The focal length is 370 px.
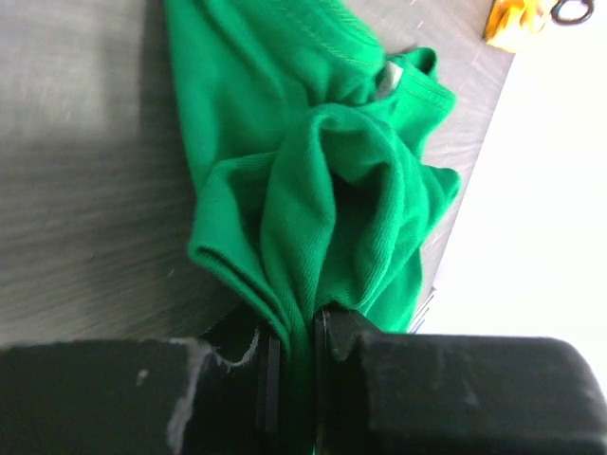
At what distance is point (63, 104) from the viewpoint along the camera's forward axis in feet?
0.275

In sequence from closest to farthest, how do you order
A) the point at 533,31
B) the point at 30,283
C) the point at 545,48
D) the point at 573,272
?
the point at 30,283
the point at 533,31
the point at 545,48
the point at 573,272

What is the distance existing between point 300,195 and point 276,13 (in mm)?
59

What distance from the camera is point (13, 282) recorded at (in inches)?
3.49

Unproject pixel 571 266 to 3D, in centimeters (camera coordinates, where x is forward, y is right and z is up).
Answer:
(58.7, 42.6, -5.9)

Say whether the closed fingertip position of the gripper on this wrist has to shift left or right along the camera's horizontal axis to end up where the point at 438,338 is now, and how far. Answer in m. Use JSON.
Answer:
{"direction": "right", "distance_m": 0.016}

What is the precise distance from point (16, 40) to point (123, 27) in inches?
0.92

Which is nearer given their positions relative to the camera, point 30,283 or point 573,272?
point 30,283

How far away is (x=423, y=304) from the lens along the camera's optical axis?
2.215 ft

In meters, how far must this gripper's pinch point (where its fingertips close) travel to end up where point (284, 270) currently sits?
0.047

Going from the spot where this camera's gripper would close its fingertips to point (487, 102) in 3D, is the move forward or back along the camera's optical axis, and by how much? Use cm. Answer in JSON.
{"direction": "forward", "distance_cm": 34.7}

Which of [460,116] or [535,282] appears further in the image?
[535,282]

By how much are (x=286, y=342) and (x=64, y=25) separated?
86 mm

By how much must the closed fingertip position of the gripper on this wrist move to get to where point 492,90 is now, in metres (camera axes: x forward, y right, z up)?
(0.347, 0.257, 0.205)

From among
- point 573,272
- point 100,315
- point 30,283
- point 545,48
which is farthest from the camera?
point 573,272

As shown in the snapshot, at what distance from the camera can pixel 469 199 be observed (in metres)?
0.645

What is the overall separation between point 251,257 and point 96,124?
2.03 inches

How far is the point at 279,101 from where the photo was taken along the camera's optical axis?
0.129 m

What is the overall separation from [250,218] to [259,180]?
1.3 centimetres

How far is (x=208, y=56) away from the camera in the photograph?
0.108 m

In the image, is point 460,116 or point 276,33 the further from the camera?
point 460,116

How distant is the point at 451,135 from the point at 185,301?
0.351 m

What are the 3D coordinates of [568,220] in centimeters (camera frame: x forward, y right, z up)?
(57.5, 41.3, 1.4)

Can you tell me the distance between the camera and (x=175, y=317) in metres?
0.141

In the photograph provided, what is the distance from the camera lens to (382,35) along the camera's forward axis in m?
0.195

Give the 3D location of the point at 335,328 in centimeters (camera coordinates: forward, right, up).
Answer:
(8.3, 0.7, -2.2)

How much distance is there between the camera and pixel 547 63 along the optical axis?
0.548 metres
